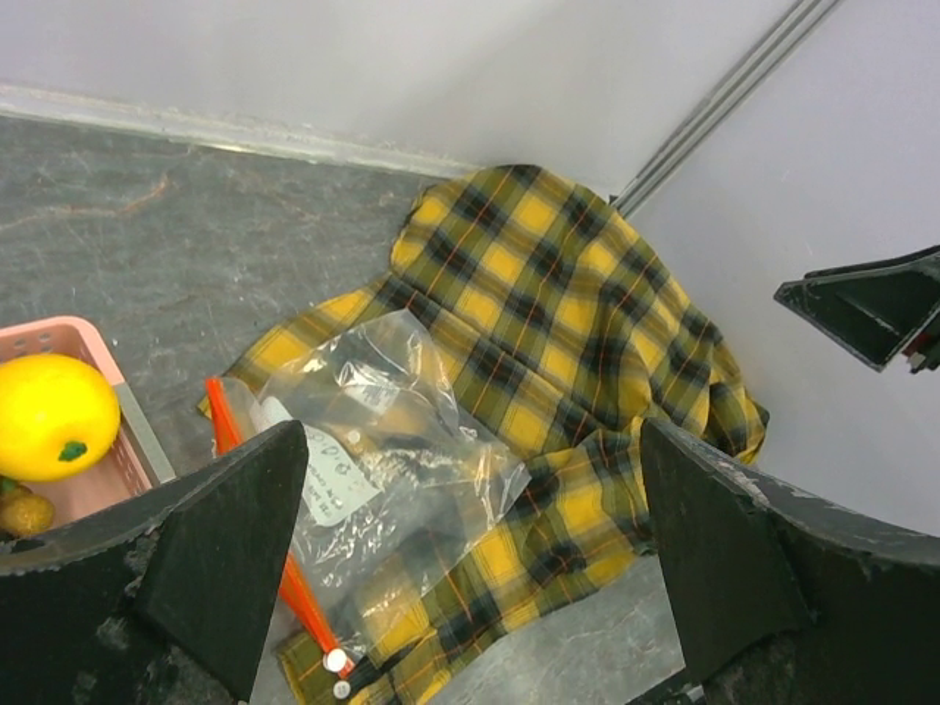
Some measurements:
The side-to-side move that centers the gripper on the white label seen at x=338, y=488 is 107 mm left.
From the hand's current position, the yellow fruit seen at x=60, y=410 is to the left.
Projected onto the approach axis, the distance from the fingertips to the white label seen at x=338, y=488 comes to 126 mm.
